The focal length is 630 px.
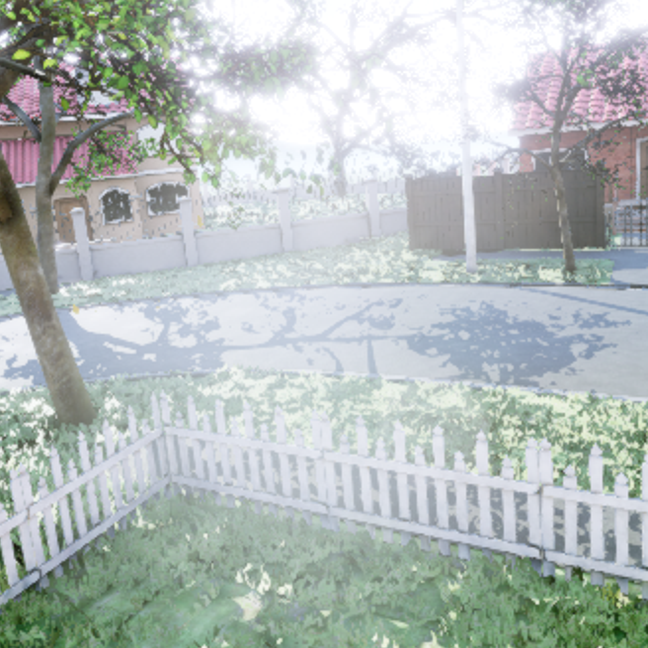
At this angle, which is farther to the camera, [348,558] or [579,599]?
[348,558]

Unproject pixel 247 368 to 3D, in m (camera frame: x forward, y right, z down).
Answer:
(11.61, -1.38, 0.75)

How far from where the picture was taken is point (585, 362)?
10474 millimetres

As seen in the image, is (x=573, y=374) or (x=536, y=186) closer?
(x=573, y=374)

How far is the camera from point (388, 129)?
696 centimetres

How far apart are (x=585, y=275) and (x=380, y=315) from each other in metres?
5.86

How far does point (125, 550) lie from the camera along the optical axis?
611 centimetres

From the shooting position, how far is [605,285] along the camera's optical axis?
49.8 feet

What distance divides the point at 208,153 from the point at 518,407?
17.8 feet

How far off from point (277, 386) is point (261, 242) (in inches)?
555

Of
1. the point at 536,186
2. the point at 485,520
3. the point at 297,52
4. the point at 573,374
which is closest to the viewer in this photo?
the point at 297,52

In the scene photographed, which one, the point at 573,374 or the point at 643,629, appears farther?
the point at 573,374

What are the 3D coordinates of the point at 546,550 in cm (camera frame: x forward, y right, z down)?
(541, 184, 184)

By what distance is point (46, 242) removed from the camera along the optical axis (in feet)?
63.5

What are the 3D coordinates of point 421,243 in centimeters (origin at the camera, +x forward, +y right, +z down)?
(2140, 334, -282)

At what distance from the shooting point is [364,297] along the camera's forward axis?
1635 centimetres

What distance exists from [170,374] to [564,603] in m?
8.23

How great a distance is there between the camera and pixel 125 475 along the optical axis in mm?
6698

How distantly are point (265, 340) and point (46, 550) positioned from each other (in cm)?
761

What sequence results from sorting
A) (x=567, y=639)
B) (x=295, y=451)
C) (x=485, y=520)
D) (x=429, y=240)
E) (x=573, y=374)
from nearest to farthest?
(x=567, y=639) < (x=485, y=520) < (x=295, y=451) < (x=573, y=374) < (x=429, y=240)

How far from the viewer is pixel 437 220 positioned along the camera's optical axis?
20.9 m

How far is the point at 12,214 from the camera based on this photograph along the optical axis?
867cm

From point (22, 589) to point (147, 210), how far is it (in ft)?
93.7
